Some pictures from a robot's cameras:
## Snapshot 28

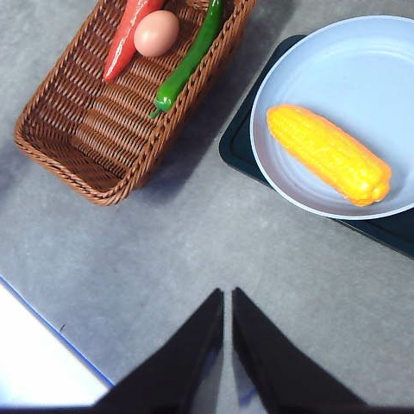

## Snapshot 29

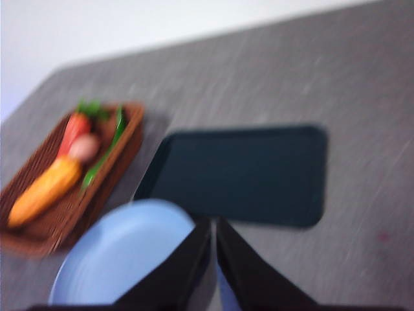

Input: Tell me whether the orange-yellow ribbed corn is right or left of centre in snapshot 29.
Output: left
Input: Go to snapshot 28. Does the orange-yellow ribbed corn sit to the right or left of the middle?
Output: right
